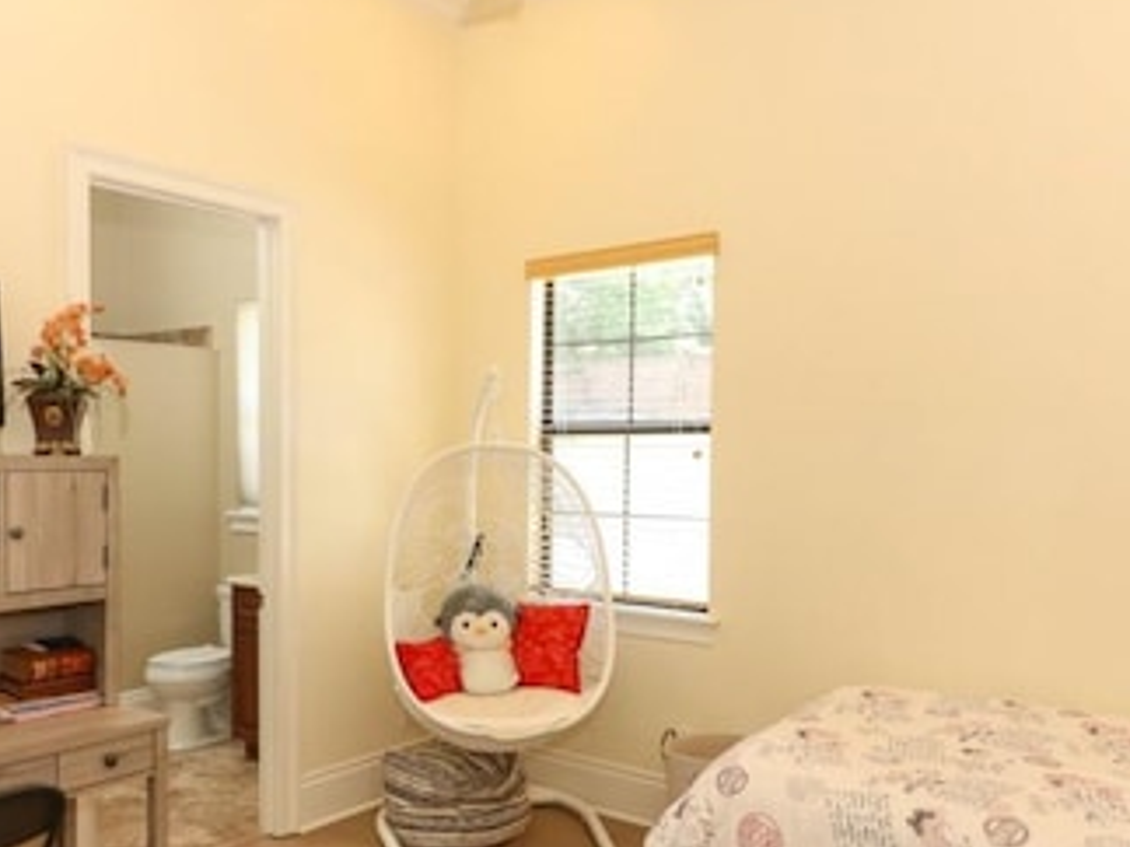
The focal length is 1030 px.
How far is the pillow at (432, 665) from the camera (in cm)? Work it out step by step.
Opposite edges: (422, 638), (436, 700)
Actual span ~ 22.4 cm
Span in the image = sqrt((436 - 422)**2 + (700 - 638)**2) = 64 px
Depth = focal length * actual span / span in the image = 1030 * 22.4 / 64 = 360.5 cm
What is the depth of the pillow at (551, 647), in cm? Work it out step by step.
Opposite edges: (553, 600), (553, 690)
Actual span ~ 32.7 cm
Span in the image = 690 - 600 = 90 px
Depth = focal length * actual span / span in the image = 1030 * 32.7 / 90 = 374.2 cm
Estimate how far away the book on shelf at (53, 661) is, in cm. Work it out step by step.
Opposite edges: (0, 663), (95, 654)
Actual span ~ 25.8 cm
Span in the image = sqrt((95 - 0)**2 + (663 - 654)**2) = 95 px
Depth = focal length * actual span / span in the image = 1030 * 25.8 / 95 = 279.7 cm
